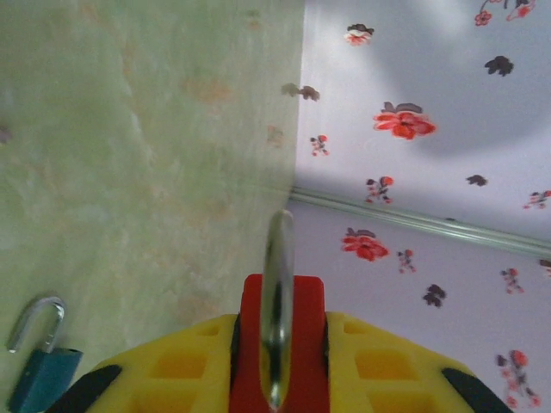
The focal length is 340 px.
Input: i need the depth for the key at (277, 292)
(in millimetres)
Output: 68
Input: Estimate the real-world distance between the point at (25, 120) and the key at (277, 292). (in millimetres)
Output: 118
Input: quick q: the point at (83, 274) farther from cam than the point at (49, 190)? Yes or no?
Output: Yes.
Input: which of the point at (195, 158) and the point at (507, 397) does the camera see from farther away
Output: point at (507, 397)
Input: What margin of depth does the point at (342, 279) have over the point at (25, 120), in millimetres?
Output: 674
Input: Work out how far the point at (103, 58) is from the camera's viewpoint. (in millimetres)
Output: 154
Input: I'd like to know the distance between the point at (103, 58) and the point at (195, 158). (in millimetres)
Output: 123
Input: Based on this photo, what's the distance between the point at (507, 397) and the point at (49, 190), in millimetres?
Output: 851
